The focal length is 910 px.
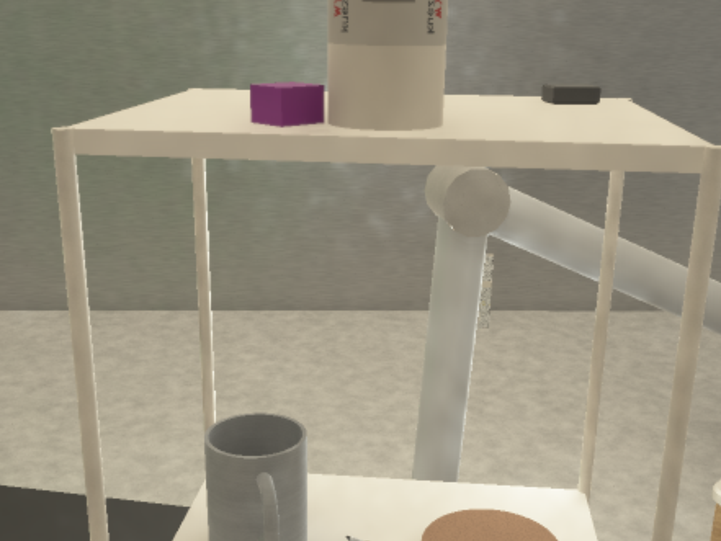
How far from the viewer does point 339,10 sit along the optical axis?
44.7cm

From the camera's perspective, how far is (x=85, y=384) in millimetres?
473

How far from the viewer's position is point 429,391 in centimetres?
85.2

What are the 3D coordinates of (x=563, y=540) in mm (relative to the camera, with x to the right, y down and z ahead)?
(148, 196, 652)

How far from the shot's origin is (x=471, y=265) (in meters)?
0.814

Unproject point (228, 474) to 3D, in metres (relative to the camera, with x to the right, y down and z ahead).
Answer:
(-0.088, 0.136, 0.601)

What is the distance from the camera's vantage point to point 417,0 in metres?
0.437

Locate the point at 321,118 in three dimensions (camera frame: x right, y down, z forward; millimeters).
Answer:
(-20, -78, 475)

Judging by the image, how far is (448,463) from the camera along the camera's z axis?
2.840 ft

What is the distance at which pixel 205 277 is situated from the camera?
70.1 centimetres

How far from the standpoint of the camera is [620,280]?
84.1 cm

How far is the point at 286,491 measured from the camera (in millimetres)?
610
